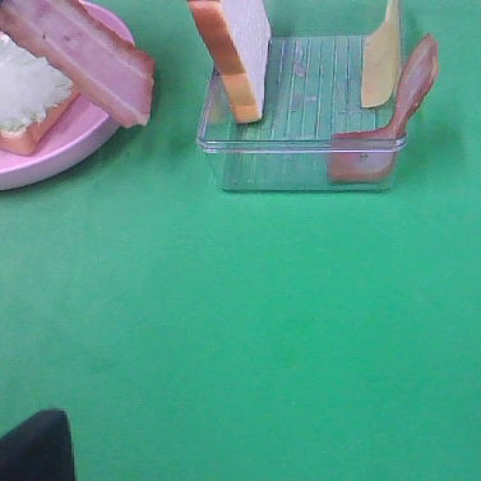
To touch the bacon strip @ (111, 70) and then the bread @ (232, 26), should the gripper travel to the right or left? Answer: Right
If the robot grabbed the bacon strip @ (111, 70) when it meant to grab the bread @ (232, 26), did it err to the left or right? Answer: Left
